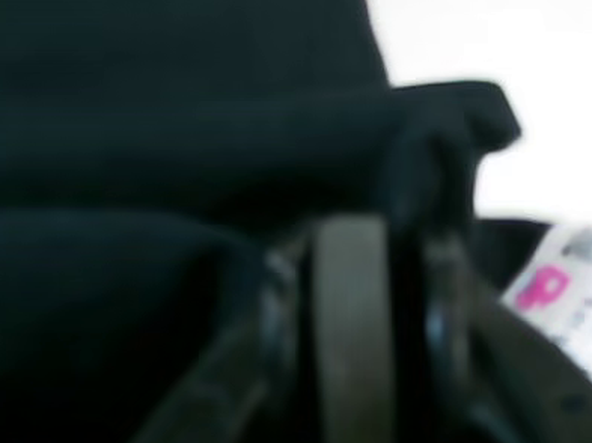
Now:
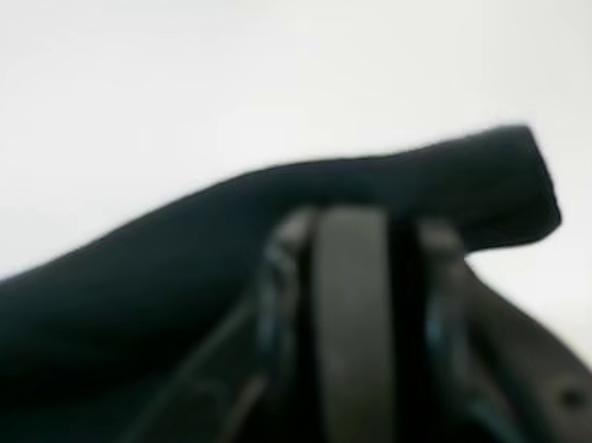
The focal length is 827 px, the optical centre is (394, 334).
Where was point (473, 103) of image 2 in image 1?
out of view
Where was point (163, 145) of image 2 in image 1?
out of view
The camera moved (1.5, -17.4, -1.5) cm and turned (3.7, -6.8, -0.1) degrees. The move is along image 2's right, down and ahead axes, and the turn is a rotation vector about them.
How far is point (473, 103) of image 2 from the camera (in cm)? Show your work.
Same point in image 1: out of view, so can't triangulate
Estimated depth ≈ 27.4 cm
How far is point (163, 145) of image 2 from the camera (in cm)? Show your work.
Same point in image 1: out of view, so can't triangulate
Estimated depth ≈ 26.1 cm
